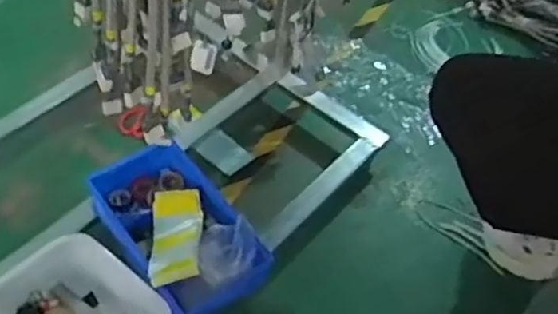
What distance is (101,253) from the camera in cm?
119.4

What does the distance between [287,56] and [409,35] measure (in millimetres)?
530

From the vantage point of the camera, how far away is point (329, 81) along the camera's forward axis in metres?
1.690

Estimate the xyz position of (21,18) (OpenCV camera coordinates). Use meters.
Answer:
(-0.987, -0.527, 2.338)

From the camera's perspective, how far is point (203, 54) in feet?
5.454

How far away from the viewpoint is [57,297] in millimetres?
1190

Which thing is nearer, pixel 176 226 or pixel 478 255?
pixel 176 226

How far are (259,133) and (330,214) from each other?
0.264m

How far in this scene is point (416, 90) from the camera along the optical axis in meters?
1.772

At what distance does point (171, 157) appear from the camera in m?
1.293

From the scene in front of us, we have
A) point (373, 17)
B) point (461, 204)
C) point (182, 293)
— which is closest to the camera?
point (182, 293)

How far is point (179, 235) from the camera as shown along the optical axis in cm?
117.5

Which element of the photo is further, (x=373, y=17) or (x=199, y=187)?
(x=373, y=17)

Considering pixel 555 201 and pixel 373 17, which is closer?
pixel 555 201

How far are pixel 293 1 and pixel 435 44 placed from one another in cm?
69.2

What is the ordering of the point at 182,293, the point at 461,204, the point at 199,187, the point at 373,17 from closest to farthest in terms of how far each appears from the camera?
the point at 182,293
the point at 199,187
the point at 461,204
the point at 373,17

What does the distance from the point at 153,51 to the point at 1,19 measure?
76.44 inches

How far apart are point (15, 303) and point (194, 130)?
24.07 inches

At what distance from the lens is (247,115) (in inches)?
63.15

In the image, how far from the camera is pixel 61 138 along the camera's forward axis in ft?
4.864

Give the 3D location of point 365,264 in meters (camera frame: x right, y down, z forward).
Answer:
(0.205, 0.257, 1.575)

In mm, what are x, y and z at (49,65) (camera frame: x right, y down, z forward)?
(-890, -352, 2394)

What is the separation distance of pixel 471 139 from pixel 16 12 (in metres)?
1.837
